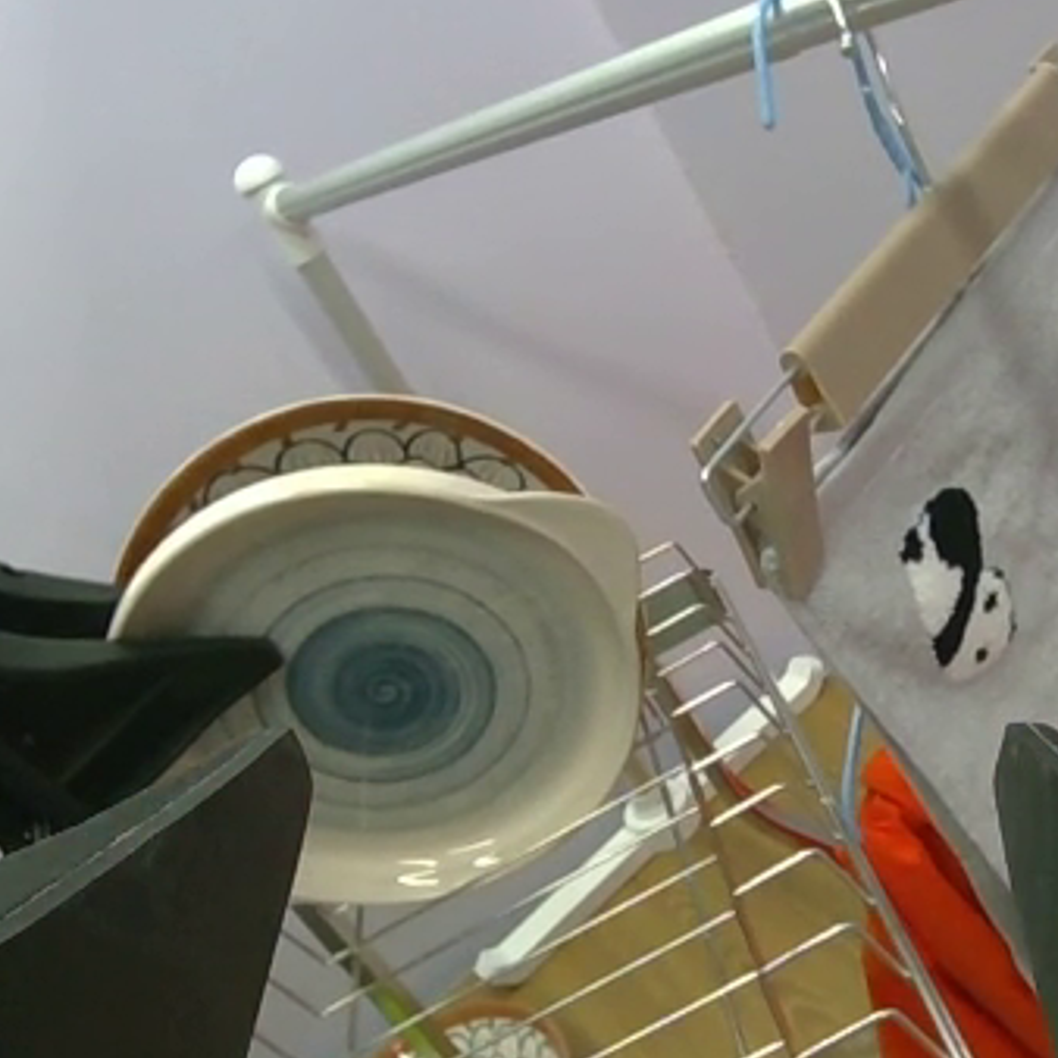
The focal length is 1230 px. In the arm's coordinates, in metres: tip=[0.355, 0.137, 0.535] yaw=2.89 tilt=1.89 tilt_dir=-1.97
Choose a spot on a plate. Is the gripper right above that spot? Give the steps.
Plate: at (446, 611)
Spot straight below the gripper: below the picture
Error right in the picture ≈ -0.128 m
Error up in the picture ≈ 0.258 m
Picture right, in the arm's axes = (cos(yaw), sin(yaw)) = (cos(2.89), sin(2.89)) = (-0.969, 0.249)
Picture up, in the arm's axes = (-sin(yaw), cos(yaw)) = (-0.249, -0.969)
Move = error right · picture right + error up · picture up = -0.128 · (-0.969, 0.249) + 0.258 · (-0.249, -0.969) = (0.060, -0.282) m
New position = tip + move = (0.355, 0.137) + (0.060, -0.282) = (0.415, -0.145) m
Distance to move = √(0.060² + (-0.282)²) = 0.288 m
Lined up (within 0.02 m)? 0.288 ≥ 0.02, so no
